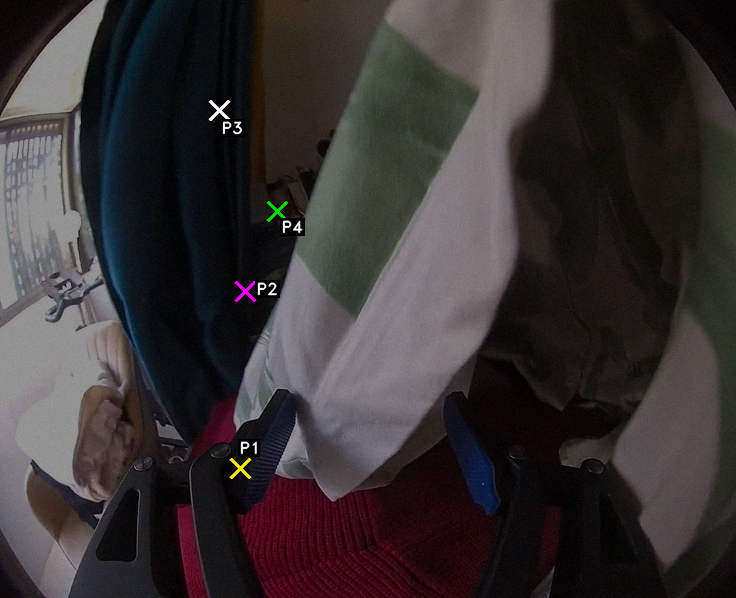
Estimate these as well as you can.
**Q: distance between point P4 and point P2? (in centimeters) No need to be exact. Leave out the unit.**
31

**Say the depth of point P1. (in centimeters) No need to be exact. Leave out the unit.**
6

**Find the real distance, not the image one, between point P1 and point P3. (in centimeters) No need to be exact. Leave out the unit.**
56

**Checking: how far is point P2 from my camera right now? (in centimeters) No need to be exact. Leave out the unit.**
51

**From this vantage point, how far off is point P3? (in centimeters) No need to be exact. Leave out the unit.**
35

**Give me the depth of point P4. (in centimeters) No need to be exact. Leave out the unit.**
71

